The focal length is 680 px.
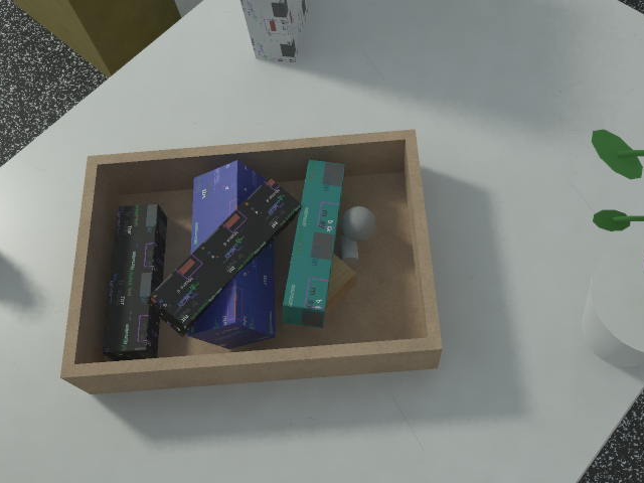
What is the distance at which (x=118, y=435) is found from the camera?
0.73 m

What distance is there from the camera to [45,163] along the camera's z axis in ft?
2.93

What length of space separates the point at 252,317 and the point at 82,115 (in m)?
0.41

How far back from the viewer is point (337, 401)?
2.381 ft

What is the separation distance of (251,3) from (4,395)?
0.54m

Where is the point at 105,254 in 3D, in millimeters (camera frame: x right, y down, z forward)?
(-249, 15, 795)

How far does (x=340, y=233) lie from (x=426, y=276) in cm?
14.6

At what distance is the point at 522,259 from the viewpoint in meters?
0.78

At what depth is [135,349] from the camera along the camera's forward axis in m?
0.73

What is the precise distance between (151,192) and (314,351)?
322 mm

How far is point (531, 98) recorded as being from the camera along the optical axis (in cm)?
86.8

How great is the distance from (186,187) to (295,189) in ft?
0.44

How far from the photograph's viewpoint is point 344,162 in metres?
0.81

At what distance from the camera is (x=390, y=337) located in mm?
747

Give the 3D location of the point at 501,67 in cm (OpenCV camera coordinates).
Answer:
(23.8, -23.0, 89.3)

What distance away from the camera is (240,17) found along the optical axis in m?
0.97

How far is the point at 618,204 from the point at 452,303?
237 mm

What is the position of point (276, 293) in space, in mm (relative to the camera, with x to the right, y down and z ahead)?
(-52, 59, 782)
